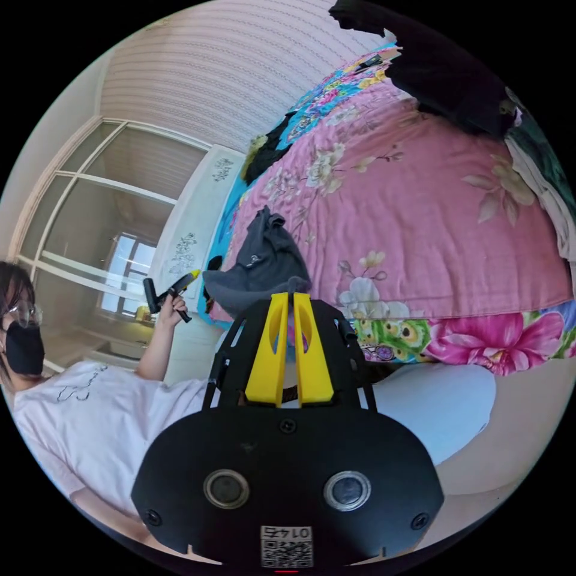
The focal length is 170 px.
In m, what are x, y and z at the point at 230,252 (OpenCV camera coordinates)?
(-0.358, -0.250, 0.960)

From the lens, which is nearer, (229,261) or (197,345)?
(229,261)

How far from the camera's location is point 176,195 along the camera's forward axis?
1388 mm

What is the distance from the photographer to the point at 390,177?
23.7 centimetres

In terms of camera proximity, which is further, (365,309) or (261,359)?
(365,309)

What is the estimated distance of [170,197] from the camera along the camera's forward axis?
1.346m

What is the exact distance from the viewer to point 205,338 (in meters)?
1.557

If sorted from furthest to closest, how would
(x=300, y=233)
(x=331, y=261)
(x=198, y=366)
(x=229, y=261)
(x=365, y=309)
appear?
(x=198, y=366), (x=229, y=261), (x=300, y=233), (x=331, y=261), (x=365, y=309)

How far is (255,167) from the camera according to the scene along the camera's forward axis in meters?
1.020

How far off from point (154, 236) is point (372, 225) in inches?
76.92

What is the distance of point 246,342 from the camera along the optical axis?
8.0 cm

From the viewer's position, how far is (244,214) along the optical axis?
2.910 ft

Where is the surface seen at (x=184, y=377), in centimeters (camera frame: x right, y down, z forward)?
(-105.8, 83.1, 138.2)

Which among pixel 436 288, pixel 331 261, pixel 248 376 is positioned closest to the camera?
pixel 248 376

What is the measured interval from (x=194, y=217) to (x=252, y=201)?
0.931 m

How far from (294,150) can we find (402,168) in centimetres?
59.7

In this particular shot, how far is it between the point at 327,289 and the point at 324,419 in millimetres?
286

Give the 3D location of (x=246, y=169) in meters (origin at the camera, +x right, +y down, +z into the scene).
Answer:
(-0.362, -1.061, 1.178)

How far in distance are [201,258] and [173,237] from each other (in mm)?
344

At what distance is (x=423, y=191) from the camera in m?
0.186

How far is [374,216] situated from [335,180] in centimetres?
18.2

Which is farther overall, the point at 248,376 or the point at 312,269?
the point at 312,269

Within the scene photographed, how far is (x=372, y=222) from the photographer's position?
0.262m
